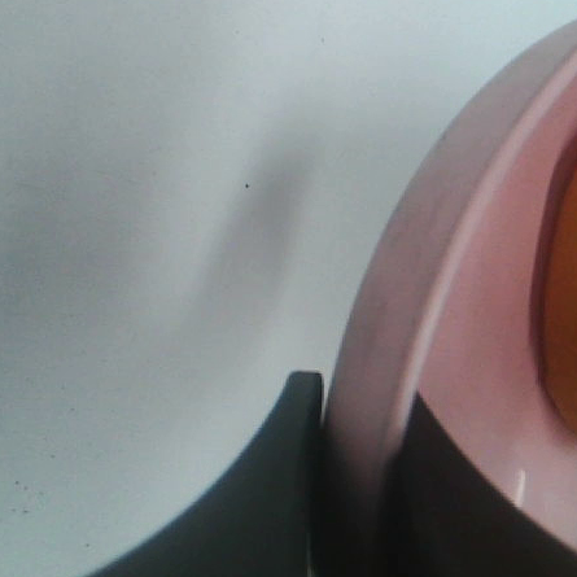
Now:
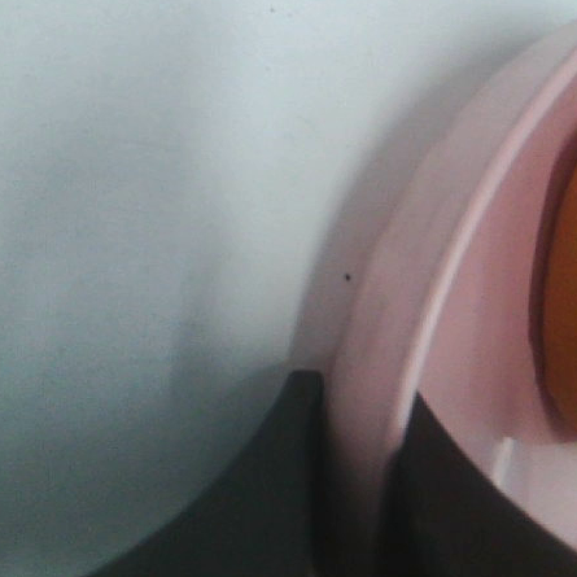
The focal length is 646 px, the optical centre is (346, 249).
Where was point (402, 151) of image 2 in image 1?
[297, 125]
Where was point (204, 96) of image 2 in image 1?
[190, 59]
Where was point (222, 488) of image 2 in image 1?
on the gripper
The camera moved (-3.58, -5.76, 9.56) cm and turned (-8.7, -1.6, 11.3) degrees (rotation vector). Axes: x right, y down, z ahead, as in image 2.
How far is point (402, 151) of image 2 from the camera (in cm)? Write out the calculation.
Same point in image 1: (297, 125)
Lens distortion: small
Corrected for the turn = (297, 125) rotated by (8.7, 1.6, -11.3) degrees = (279, 31)
Parallax in x = 279 - 402 = -123 px
Pixels from centre = 279 - 346 = -67 px
Depth = (focal length · move right - pixels from centre · move ahead) / parallax = (646 · (-3.58) - (-67) · 9.56) / (-123) = (-2312.68 - (-640.52)) / (-123) = -1672.16 / (-123) = 13.6 cm
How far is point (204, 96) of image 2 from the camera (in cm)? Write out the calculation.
Same point in image 1: (190, 59)
Lens distortion: small
Corrected for the turn = (190, 59) rotated by (8.7, 1.6, -11.3) degrees = (155, -16)
Parallax in y = -16 - 96 = -112 px
Pixels from centre = -16 - 249 = -265 px
Depth = (focal length · move down - pixels from centre · move ahead) / parallax = (646 · (-5.76) - (-265) · 9.56) / (-112) = (-3720.96 - (-2533.4)) / (-112) = -1187.56 / (-112) = 10.6 cm
